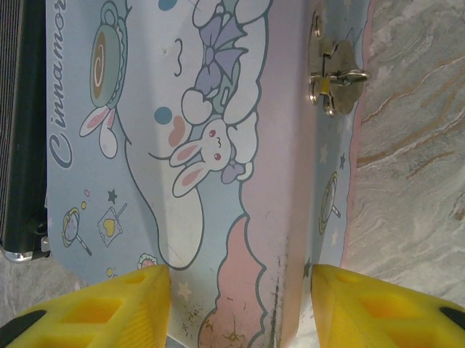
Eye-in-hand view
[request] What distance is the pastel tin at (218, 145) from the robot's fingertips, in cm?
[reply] approx. 4.4 cm
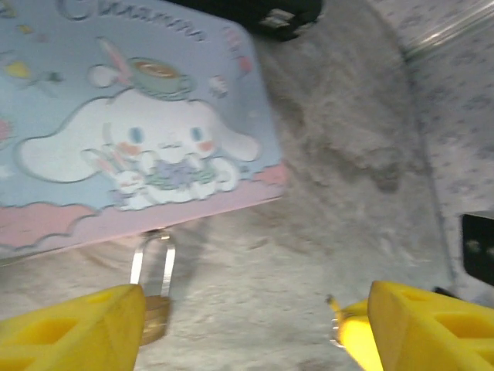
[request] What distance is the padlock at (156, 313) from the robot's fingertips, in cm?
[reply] approx. 12.0 cm
